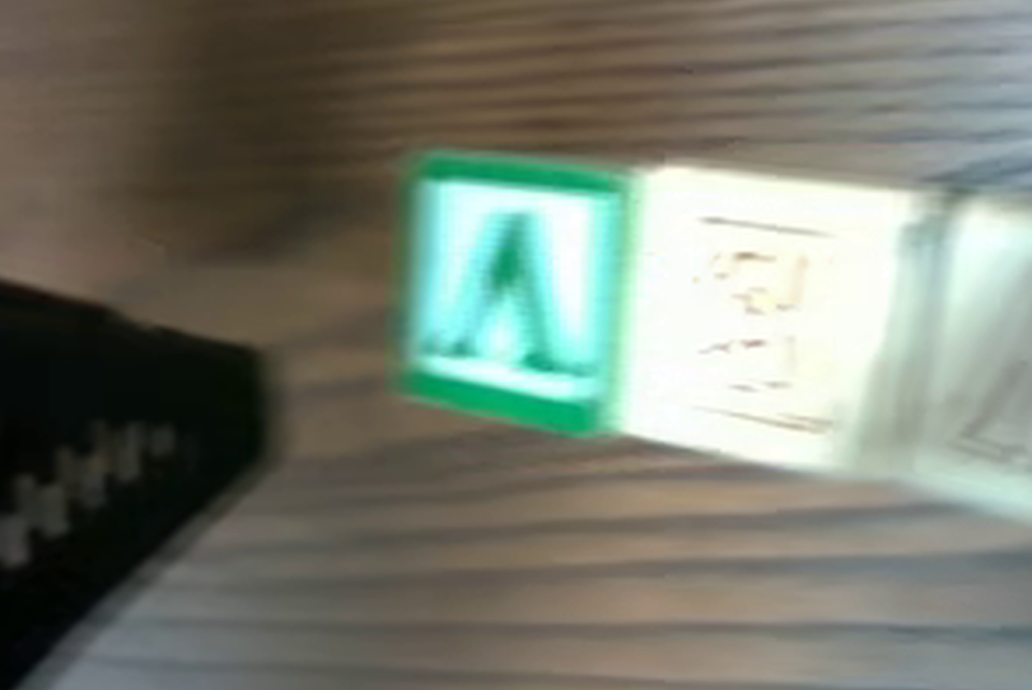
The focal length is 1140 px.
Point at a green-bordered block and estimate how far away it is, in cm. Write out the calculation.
Pixel: (512, 218)
Endpoints: (503, 417), (526, 162)
Span in pixels = √((526 - 503)² + (417 - 162)²) = 256 px
Real span ≈ 2.9 cm
Distance = focal length · real span / span in pixels = 1140 · 2.9 / 256 = 12.9 cm
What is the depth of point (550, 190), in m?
0.126
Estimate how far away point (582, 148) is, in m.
0.157
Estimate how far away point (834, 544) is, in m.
0.150
